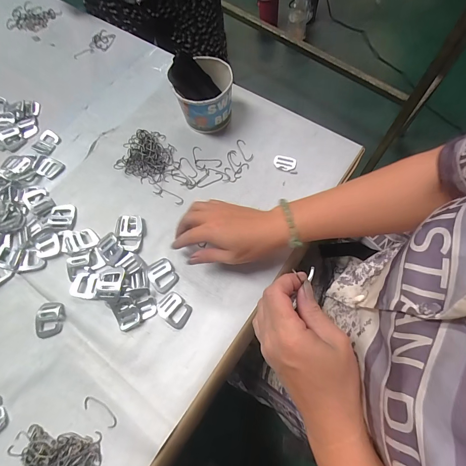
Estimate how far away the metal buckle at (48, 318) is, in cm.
38.9
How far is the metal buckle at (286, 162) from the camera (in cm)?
45.5
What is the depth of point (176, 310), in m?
0.383
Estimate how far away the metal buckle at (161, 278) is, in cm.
40.2
